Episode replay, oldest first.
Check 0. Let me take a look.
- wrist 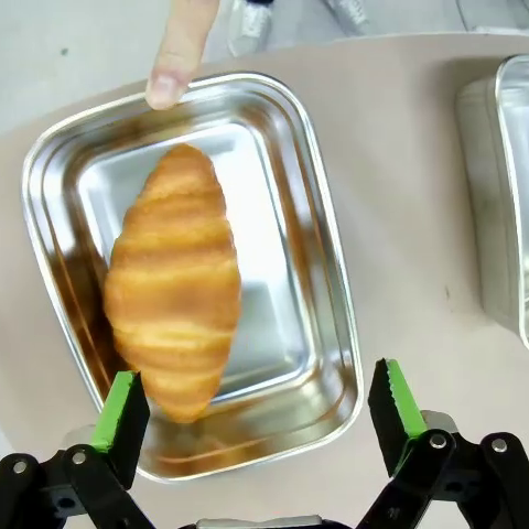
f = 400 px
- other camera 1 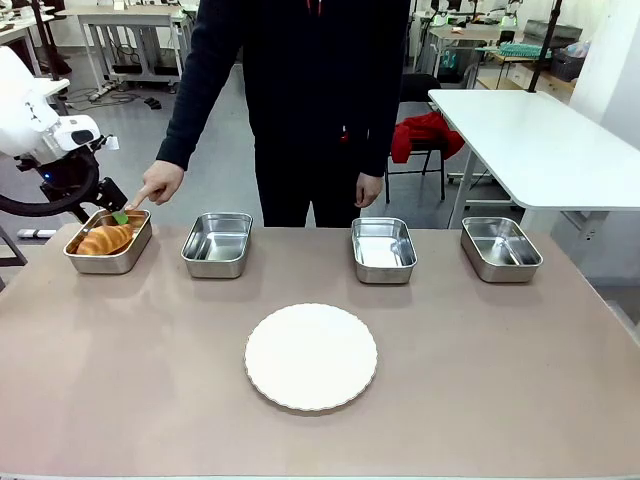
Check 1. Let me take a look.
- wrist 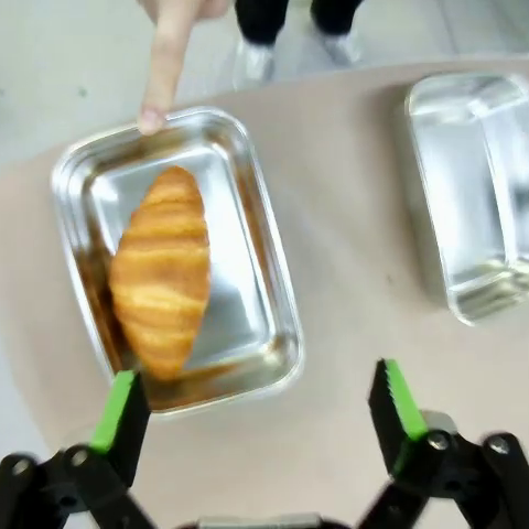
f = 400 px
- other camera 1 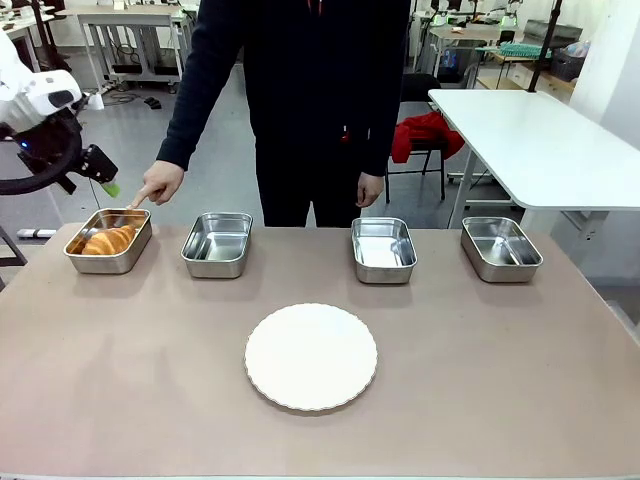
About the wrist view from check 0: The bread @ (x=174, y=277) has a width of 65 mm.
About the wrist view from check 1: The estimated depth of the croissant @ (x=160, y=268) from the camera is 246 mm.
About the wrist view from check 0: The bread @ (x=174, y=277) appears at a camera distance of 177 mm.
